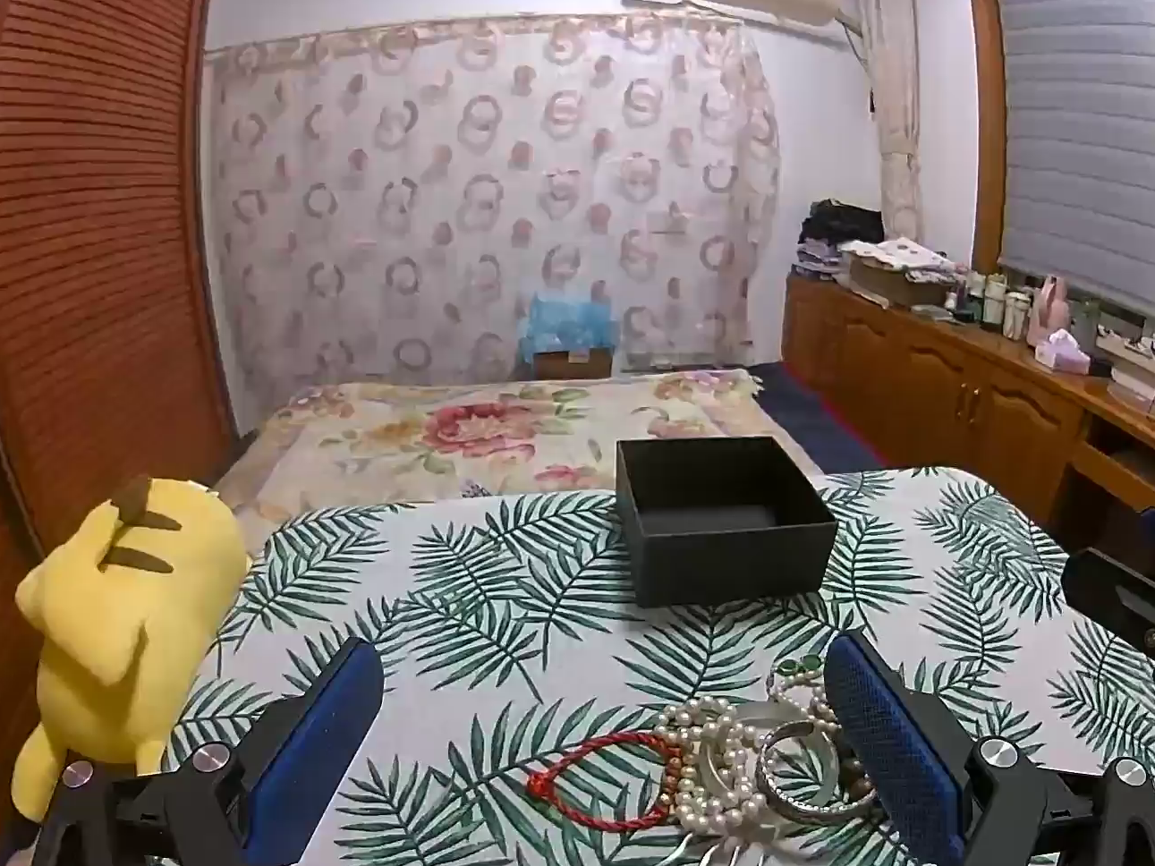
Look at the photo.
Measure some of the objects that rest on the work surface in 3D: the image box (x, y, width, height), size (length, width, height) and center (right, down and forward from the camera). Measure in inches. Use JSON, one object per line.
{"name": "white pearl necklace", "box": [654, 697, 112, 138], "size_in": [2.8, 1.8, 0.9], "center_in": [2.3, 6.0, 8.3]}

